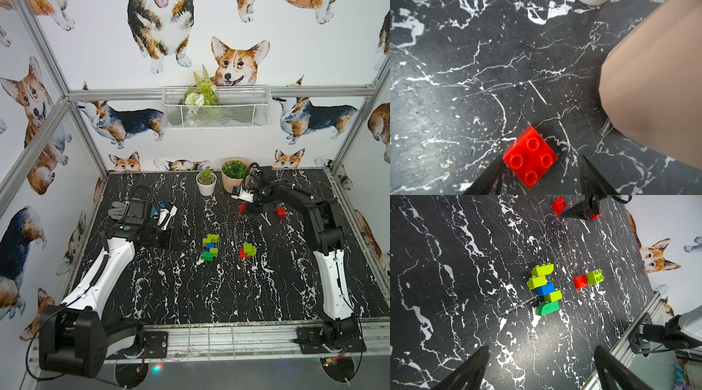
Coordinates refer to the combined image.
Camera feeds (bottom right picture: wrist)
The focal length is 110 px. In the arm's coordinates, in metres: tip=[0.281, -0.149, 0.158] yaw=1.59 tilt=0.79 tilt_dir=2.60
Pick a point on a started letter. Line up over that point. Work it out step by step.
Started letter: pixel (544, 289)
Spot straight below the gripper: (509, 328)
Error right in the image ~ 0.062 m
Error up in the image ~ 0.075 m
Image right, in the arm's axes = (cos(yaw), sin(yaw)) = (cos(1.59), sin(1.59)) = (-0.019, 1.000)
Image up, in the arm's axes = (-sin(yaw), cos(yaw)) = (-1.000, -0.019)
Move = error right * image right + error up * image up = 0.062 * (-0.019, 1.000) + 0.075 * (-1.000, -0.019) = (-0.076, 0.061) m
Target = tip + move = (0.281, -0.149) + (-0.076, 0.061) = (0.205, -0.088) m
Length of the move = sqrt((-0.076)**2 + 0.061**2) = 0.097 m
Lined up before the move (within 0.02 m)? 0.097 >= 0.02, so no
